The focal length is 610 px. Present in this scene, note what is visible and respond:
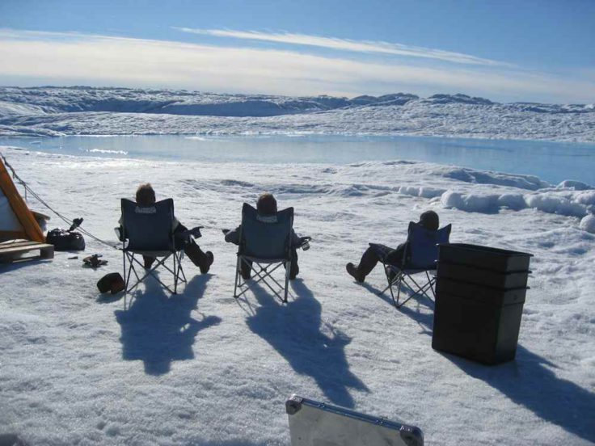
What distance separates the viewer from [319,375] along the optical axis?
12.7 feet

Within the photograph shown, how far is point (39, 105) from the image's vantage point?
73.5 metres

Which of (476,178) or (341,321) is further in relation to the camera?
(476,178)

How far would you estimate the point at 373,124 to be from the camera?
66875 millimetres

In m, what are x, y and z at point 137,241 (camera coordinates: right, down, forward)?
(-1.40, 0.17, 5.34)

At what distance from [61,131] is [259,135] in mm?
16922

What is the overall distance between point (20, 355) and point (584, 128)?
6549cm

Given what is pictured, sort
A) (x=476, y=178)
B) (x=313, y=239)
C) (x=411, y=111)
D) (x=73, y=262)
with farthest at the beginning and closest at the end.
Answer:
1. (x=411, y=111)
2. (x=476, y=178)
3. (x=313, y=239)
4. (x=73, y=262)

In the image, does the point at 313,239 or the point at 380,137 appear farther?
the point at 380,137

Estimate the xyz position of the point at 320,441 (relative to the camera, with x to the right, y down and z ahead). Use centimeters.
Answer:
(9, 88, 245)

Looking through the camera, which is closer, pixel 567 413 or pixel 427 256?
pixel 567 413

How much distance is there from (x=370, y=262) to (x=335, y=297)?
0.71m

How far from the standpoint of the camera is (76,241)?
6.66 meters

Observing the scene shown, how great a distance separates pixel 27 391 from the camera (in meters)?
3.31

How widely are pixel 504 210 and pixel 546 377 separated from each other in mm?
8444

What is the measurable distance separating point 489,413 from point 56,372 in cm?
252

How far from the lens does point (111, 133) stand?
52219 millimetres

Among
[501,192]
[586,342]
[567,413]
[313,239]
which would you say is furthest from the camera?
[501,192]

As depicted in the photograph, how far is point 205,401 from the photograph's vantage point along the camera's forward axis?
3332mm

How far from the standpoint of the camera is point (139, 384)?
3463 mm

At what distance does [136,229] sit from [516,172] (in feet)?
84.2

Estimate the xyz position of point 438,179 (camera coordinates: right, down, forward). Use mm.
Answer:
(3955, -1213, 17172)

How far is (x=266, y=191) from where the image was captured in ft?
48.6
